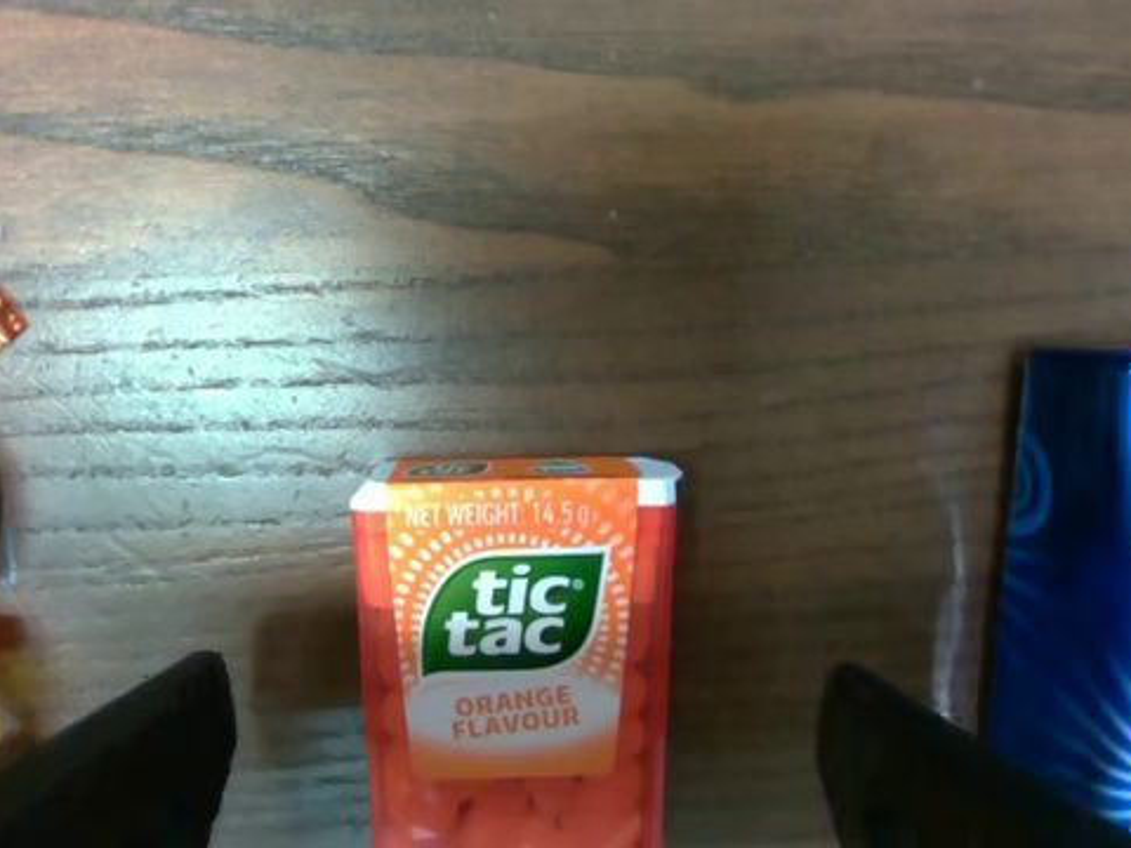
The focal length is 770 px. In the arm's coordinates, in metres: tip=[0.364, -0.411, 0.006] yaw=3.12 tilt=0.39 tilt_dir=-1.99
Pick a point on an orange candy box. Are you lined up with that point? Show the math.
Orange candy box: at (514, 686)
Spot straight below the gripper: (510, 708)
Offset right in the image ~ 0.000 m
Offset up in the image ~ 0.006 m
Image right, in the arm's axes = (cos(yaw), sin(yaw)) = (cos(3.12), sin(3.12)) = (-1.000, 0.022)
Image up, in the arm's axes = (-sin(yaw), cos(yaw)) = (-0.022, -1.000)
Move = offset right * image right + offset up * image up = 0.000 * (-1.000, 0.022) + 0.006 * (-0.022, -1.000) = (0.000, -0.006) m
Target = tip + move = (0.364, -0.411) + (0.000, -0.006) = (0.364, -0.417) m
Length of the move = sqrt(0.000**2 + (-0.006)**2) = 0.006 m
Lined up (within 0.02 m)? 0.006 < 0.02, so yes
